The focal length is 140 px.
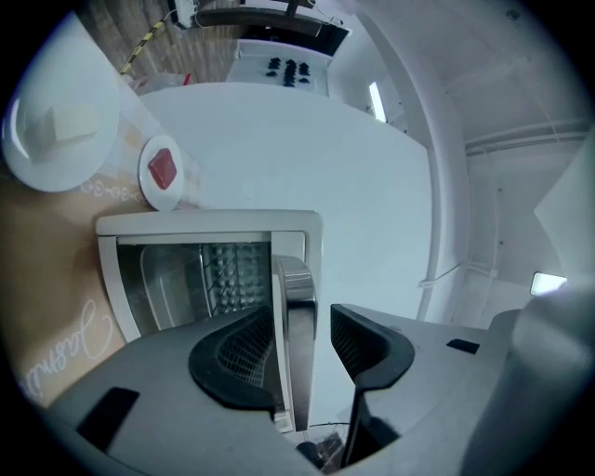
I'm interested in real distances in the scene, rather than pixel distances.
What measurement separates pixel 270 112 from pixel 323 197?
1.322 feet

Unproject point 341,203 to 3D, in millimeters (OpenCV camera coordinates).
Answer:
(165, -138, 549)

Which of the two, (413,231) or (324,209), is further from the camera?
(413,231)

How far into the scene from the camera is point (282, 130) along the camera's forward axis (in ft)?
1.494

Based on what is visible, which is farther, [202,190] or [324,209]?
[324,209]

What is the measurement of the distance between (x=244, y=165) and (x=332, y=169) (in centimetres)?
33.4

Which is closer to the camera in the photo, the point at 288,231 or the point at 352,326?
the point at 352,326

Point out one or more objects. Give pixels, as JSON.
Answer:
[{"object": "door handle", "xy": [296, 308]}]

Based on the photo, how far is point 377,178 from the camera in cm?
60.2

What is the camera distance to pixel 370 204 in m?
0.595

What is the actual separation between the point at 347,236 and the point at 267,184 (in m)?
0.372

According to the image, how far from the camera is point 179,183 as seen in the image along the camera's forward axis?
0.241 meters

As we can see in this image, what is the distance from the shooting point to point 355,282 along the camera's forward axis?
0.604 m

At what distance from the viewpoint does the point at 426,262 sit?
800 mm

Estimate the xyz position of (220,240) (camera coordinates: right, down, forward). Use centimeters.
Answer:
(-7.0, 0.3, 11.3)

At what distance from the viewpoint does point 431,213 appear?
787 mm

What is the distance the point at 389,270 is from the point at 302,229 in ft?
2.415

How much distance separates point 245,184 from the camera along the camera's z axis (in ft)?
1.428
